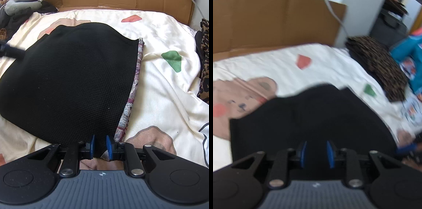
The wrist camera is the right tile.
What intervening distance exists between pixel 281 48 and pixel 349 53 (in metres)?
0.274

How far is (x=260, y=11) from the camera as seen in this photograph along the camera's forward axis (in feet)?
1.173

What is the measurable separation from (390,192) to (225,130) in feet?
0.860

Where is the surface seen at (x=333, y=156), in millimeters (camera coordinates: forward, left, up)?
(95, -12, -39)

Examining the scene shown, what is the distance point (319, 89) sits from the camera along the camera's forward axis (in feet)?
0.907

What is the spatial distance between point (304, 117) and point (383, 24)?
0.894 m

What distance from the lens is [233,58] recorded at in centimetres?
34.8

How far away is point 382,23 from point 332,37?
0.493 metres

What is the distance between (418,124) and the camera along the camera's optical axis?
0.371 meters

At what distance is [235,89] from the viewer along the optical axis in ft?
0.893

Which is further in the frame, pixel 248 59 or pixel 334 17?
pixel 334 17

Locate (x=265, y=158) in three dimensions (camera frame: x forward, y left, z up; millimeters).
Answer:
(83, 36, -37)

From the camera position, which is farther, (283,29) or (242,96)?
(283,29)

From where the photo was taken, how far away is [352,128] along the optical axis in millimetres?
243

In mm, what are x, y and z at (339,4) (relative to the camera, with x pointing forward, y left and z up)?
(413, -85, 385)

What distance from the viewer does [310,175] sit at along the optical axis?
0.577ft

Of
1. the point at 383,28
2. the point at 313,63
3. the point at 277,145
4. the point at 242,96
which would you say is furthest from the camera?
the point at 383,28

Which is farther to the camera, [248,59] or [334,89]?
[248,59]

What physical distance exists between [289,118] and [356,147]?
0.416 feet

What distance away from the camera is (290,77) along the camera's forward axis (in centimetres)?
34.7

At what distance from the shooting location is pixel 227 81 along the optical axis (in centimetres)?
28.2

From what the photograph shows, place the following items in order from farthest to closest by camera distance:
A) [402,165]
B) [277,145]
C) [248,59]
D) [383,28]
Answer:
[383,28], [248,59], [277,145], [402,165]

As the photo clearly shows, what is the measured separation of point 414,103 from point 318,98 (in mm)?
430
